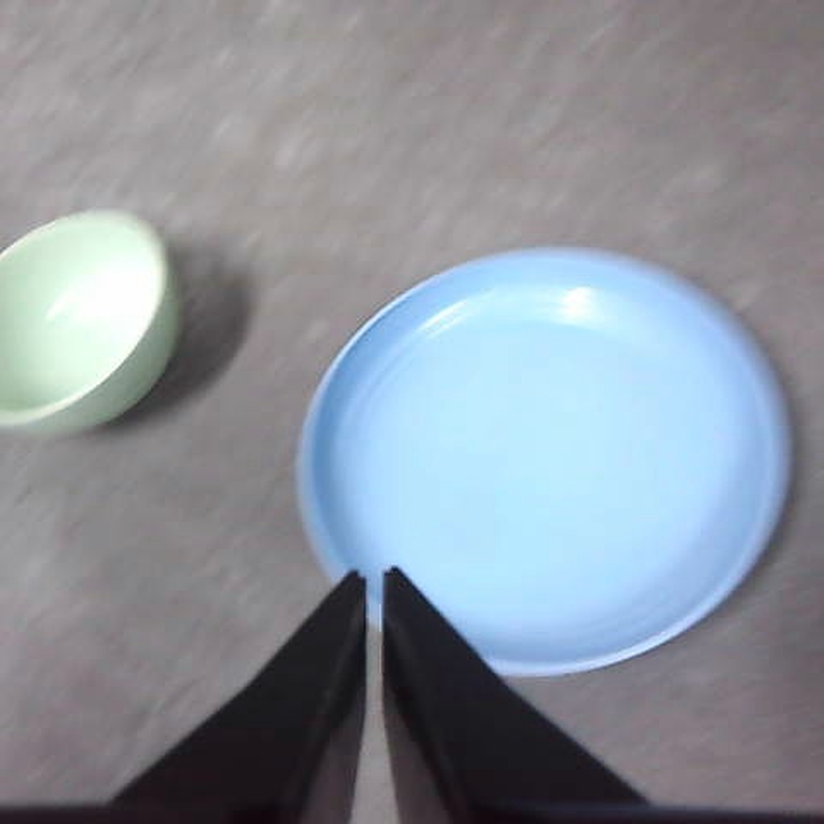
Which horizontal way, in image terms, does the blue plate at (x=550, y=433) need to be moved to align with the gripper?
left

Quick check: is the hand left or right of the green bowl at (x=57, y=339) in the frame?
right

